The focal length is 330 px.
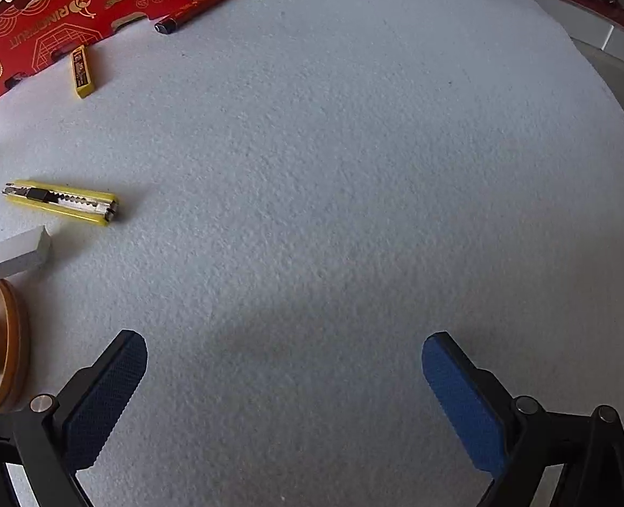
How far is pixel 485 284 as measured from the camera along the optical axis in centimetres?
12.6

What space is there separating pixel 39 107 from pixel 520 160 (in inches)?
14.08

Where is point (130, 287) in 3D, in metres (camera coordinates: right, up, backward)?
(-0.081, -0.016, -0.132)

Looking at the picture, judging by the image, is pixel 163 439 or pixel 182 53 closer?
pixel 163 439

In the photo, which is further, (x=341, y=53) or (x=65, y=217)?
(x=341, y=53)

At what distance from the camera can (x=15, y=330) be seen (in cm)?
11.3

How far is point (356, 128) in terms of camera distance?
6.20 inches

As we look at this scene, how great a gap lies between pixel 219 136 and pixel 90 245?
3.49 inches

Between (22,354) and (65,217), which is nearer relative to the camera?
(22,354)

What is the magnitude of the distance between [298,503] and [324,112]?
179mm

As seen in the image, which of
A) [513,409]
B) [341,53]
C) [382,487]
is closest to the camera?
[513,409]

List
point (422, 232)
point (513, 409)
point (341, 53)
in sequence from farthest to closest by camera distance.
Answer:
point (341, 53)
point (422, 232)
point (513, 409)

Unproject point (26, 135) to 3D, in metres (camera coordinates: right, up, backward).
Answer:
(-0.230, 0.094, -0.181)

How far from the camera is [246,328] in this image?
12.5cm

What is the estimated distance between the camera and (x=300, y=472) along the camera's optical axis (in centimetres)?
10.4

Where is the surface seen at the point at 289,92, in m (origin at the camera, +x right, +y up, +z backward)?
(-0.011, 0.090, -0.170)

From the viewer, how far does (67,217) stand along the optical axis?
0.15 meters

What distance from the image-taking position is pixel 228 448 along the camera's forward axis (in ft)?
0.35

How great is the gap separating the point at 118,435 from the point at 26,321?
81 millimetres

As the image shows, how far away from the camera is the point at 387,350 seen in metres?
0.12

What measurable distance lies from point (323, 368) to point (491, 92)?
184 millimetres

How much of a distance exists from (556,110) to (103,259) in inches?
11.20

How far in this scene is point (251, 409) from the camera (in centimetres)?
11.3
